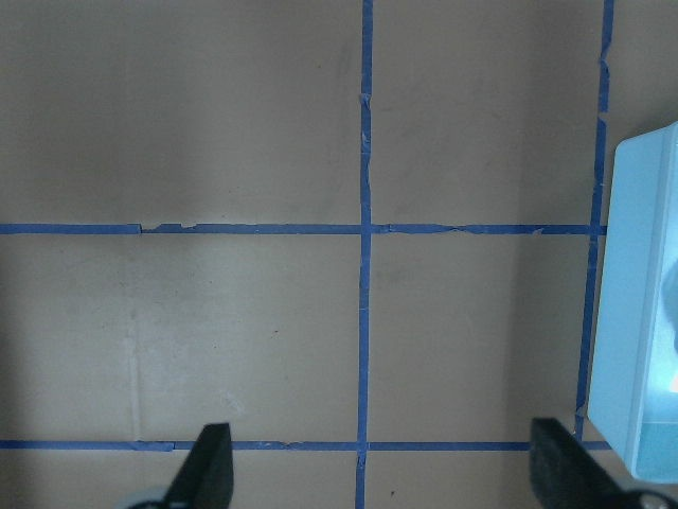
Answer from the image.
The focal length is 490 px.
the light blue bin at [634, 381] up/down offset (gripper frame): 8.7cm down
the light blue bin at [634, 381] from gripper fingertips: 38.2cm
